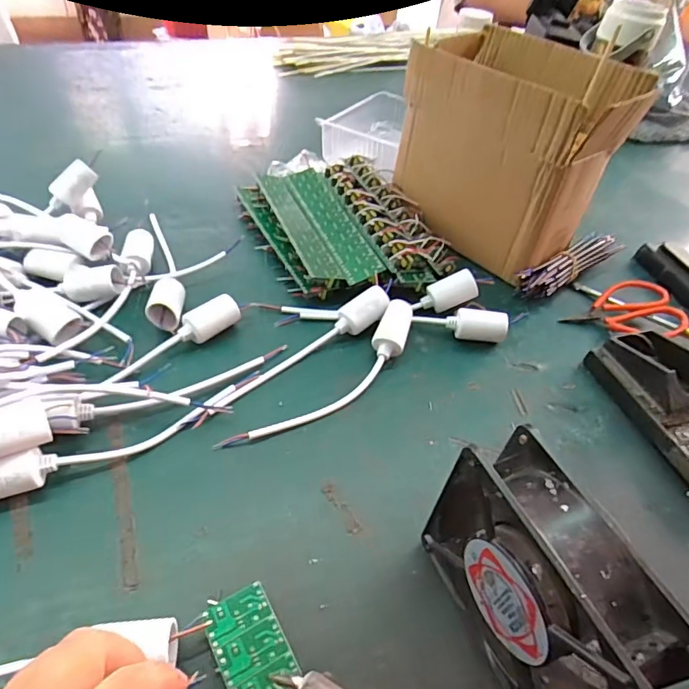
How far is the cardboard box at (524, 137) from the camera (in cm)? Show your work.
Edges: (627, 64), (500, 279)
Physical size ≈ 26.2 cm
Size in the image = √((627 - 500)² + (279 - 64)²) = 250 px
Focal length ≈ 500 px
Distance from the camera = focal length · physical size / size in the image = 500 · 26.2 / 250 = 52.4 cm
